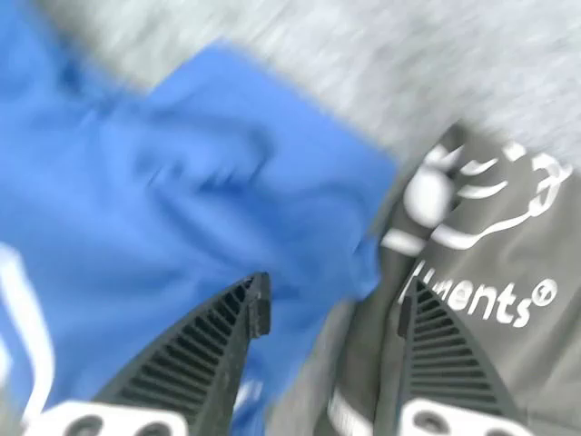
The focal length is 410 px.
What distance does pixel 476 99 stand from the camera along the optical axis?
215mm

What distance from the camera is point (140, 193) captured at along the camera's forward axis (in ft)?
0.531

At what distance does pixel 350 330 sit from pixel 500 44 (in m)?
0.168

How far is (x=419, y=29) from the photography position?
202 millimetres

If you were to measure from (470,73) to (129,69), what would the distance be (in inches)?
6.50

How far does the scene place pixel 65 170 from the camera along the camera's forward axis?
157 mm

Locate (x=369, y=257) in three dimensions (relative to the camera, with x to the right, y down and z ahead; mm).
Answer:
(34, 19, 201)

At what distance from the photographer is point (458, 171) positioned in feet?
0.625

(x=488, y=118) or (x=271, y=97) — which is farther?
(x=488, y=118)

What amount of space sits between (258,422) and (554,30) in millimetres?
255

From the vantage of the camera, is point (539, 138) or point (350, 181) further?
point (539, 138)

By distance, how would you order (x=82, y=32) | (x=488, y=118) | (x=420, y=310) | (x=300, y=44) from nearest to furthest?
(x=420, y=310) → (x=82, y=32) → (x=300, y=44) → (x=488, y=118)

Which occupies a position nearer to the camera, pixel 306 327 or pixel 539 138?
pixel 306 327

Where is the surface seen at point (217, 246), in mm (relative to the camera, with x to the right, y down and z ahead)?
(-35, 12, 174)

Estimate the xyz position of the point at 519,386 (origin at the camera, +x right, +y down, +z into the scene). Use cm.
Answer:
(11.8, 9.0, 22.0)

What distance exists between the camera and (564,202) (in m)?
0.210

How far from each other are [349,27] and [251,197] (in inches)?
3.64

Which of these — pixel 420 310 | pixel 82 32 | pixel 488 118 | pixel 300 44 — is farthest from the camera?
pixel 488 118

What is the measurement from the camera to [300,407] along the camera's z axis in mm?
206

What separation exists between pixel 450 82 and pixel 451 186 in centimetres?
5.7

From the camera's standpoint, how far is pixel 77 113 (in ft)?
0.523

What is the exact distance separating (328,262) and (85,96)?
4.85 inches

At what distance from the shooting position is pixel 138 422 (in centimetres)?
7.2
